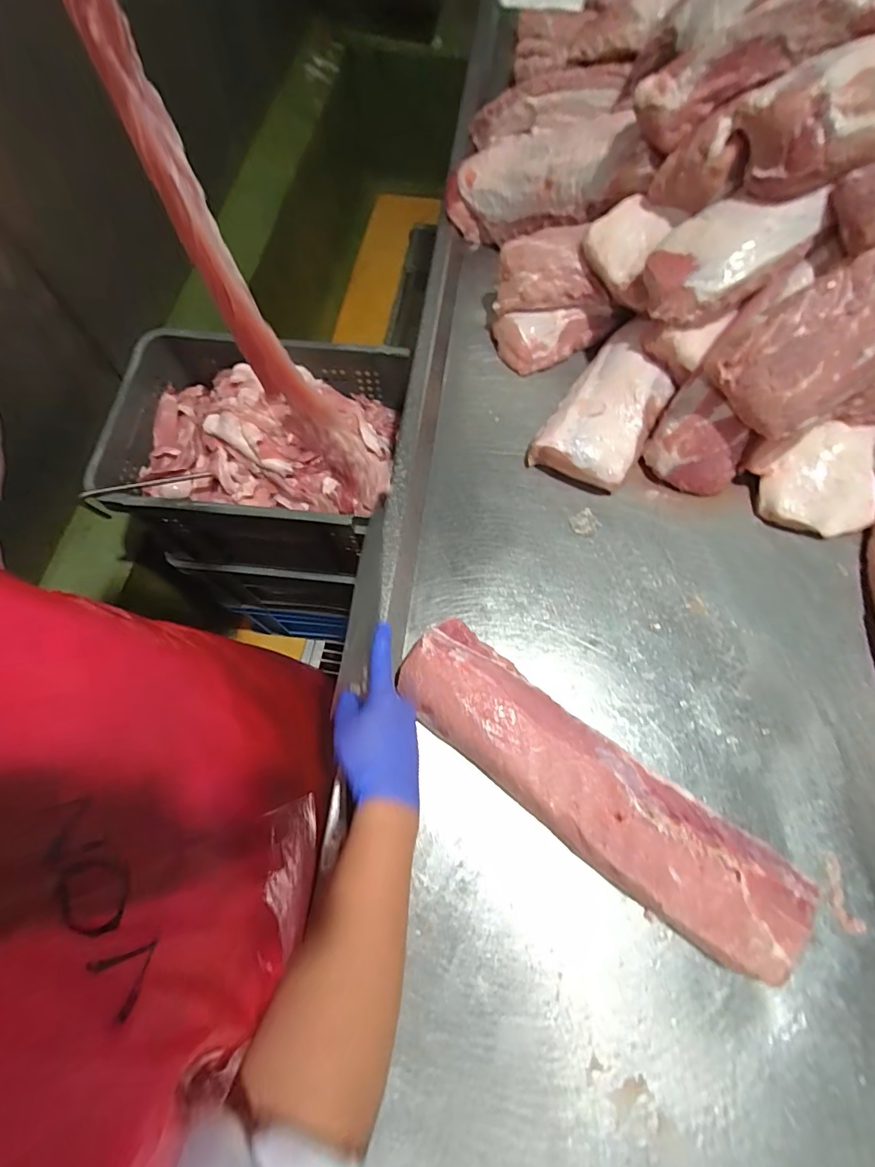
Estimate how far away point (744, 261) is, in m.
0.570
